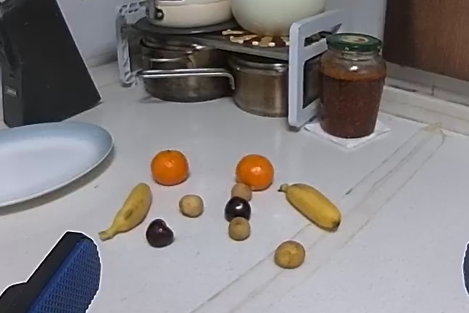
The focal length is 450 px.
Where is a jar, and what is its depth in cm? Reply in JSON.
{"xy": [351, 84], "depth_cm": 63.3}
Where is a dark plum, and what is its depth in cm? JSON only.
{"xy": [159, 233], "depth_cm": 42.5}
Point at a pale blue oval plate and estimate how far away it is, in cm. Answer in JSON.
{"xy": [11, 167], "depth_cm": 54.9}
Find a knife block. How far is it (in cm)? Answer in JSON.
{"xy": [44, 68], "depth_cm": 65.9}
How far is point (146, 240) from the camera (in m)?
0.44
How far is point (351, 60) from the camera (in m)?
0.63
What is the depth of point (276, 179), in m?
0.56
